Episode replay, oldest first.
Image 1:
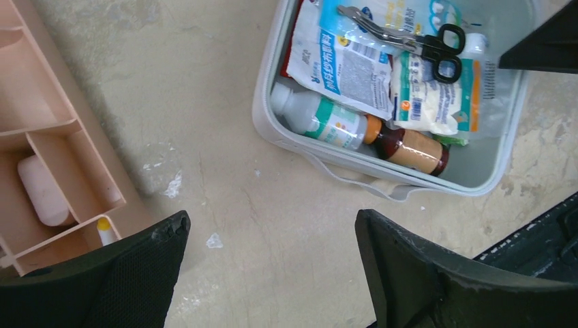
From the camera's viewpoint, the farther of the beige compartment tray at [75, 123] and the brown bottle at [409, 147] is the brown bottle.
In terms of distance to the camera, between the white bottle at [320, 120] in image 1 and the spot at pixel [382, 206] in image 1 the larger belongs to the spot at pixel [382, 206] in image 1.
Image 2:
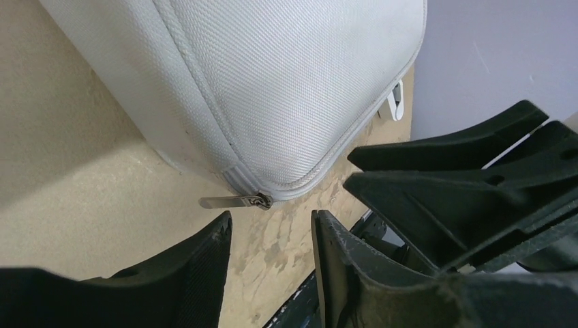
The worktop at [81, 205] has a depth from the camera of 17.0 cm.
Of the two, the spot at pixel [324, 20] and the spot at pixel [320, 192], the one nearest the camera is the spot at pixel [324, 20].
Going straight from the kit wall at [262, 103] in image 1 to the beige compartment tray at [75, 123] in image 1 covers 15.9 cm.
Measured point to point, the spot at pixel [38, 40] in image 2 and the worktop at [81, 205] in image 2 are 8.9 cm apart.
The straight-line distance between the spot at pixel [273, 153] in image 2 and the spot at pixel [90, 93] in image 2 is 10.8 cm.
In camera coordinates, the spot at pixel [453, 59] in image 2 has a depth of 52.6 cm.
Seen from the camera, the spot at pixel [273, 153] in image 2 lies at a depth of 15.5 cm.
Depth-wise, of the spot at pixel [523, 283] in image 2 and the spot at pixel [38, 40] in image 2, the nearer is the spot at pixel [523, 283] in image 2.
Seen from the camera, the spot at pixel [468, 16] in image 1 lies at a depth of 34.2 cm.
